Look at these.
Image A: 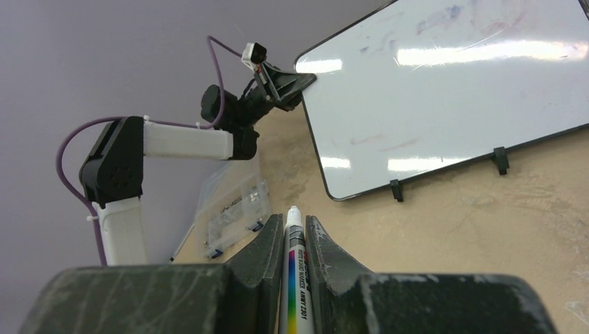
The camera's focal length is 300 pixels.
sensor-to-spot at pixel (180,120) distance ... 0.804 m
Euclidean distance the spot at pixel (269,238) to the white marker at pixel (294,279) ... 0.018 m
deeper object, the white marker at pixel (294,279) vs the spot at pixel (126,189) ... the spot at pixel (126,189)
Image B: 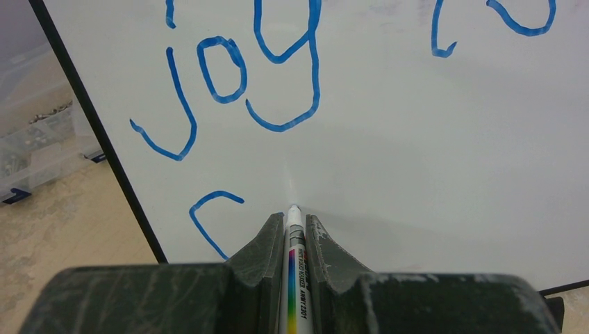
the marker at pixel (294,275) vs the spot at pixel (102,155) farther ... the spot at pixel (102,155)
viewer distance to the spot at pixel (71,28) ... 0.140 m
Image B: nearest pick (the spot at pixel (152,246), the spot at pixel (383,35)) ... the spot at pixel (383,35)
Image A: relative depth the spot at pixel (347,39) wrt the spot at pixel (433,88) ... 0.079 m
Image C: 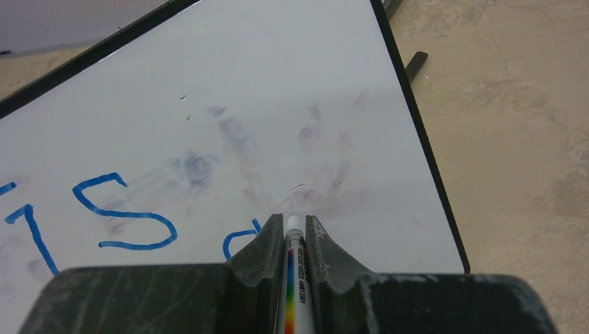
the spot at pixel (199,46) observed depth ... 0.143 m
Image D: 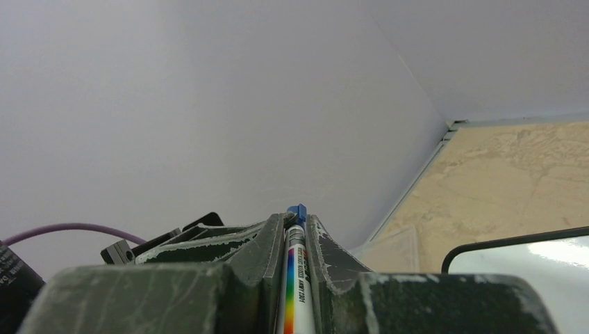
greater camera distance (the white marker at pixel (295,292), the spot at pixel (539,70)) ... the spot at pixel (539,70)
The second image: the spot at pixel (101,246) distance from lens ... 0.333 m
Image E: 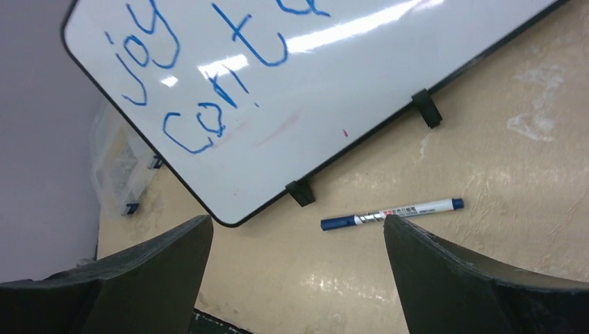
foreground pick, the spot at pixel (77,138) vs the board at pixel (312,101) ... the board at pixel (312,101)
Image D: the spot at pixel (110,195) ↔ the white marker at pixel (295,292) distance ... 0.514 m
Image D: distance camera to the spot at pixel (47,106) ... 0.454 m
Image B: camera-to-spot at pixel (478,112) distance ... 0.175 m
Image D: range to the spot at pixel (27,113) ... 0.445 m
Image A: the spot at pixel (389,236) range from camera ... 0.473 m
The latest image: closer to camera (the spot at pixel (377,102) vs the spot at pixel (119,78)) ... the spot at pixel (377,102)
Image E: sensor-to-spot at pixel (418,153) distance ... 0.282 m
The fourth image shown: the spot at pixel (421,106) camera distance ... 0.718 m
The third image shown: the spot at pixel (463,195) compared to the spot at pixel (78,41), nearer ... the spot at pixel (463,195)
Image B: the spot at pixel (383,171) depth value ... 0.184 m
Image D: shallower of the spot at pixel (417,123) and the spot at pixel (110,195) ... the spot at pixel (110,195)
